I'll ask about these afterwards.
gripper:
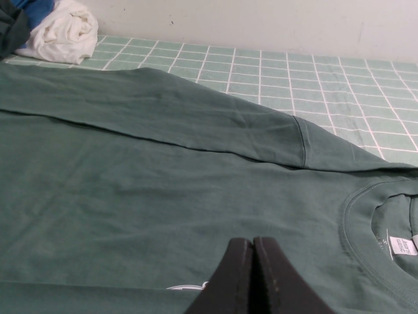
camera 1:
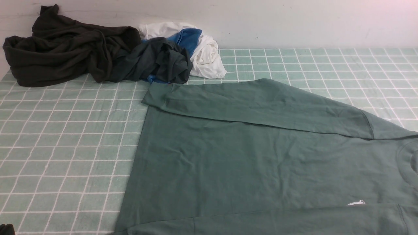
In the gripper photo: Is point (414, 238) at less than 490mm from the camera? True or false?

True

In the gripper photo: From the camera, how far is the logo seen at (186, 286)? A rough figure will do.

291mm from the camera.

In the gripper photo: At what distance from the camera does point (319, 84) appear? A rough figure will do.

That's 634mm.

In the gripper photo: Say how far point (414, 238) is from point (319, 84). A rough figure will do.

roughly 358mm

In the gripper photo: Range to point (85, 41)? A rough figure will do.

Close to 701mm.

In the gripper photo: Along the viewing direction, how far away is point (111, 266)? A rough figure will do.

It's roughly 304mm from the lens.

